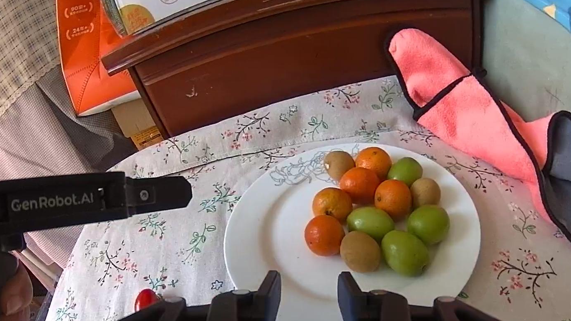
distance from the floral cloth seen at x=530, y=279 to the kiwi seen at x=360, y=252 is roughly 13.4 cm
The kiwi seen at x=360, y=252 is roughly 2.8 cm across.
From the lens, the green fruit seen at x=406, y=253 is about 19.3 cm away.
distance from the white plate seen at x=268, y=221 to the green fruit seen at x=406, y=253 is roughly 12.3 cm
